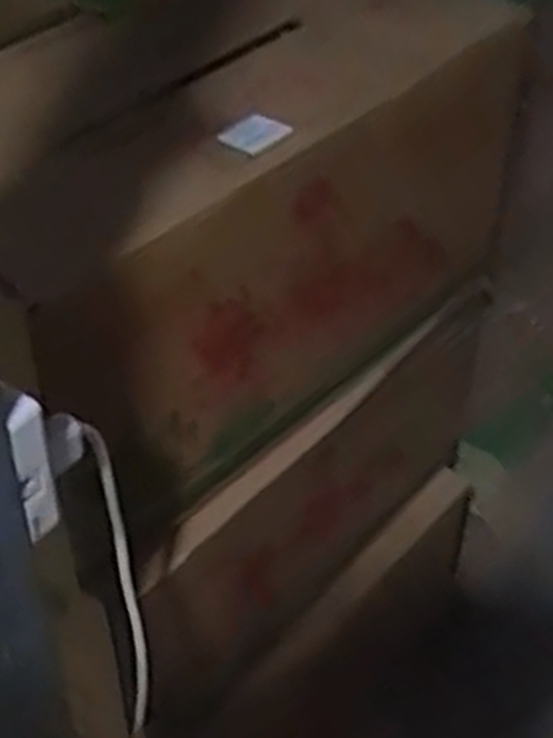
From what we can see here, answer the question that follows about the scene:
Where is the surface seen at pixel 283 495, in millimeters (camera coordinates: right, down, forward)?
(6, 119, 1068)

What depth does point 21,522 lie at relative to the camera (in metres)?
0.610

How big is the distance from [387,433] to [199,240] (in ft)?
1.674

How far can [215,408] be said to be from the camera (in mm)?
914

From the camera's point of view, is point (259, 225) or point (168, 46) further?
point (168, 46)

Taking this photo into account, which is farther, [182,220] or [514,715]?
[514,715]

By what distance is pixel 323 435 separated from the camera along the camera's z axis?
106.5 cm

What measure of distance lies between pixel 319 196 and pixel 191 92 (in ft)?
0.444

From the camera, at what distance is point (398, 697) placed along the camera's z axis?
1361mm

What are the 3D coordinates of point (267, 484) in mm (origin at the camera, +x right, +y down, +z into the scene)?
(-8, 105, 1030)

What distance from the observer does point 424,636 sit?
4.831 feet

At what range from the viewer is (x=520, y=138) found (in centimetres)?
130.2

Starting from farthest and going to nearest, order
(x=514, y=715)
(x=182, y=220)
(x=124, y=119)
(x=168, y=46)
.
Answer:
(x=514, y=715) → (x=168, y=46) → (x=124, y=119) → (x=182, y=220)

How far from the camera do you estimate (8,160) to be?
903mm

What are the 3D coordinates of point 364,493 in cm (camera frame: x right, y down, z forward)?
(9.6, 13.8, 125.7)

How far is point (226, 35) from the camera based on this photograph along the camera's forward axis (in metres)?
0.985

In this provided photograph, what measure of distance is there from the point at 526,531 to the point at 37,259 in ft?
3.465

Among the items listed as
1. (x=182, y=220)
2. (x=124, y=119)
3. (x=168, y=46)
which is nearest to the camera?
(x=182, y=220)

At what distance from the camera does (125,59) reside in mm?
966

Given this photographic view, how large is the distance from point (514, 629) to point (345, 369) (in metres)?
0.709

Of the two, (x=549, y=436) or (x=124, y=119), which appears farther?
(x=549, y=436)

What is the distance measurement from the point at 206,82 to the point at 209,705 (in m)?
0.599

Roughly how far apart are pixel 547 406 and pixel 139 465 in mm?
902
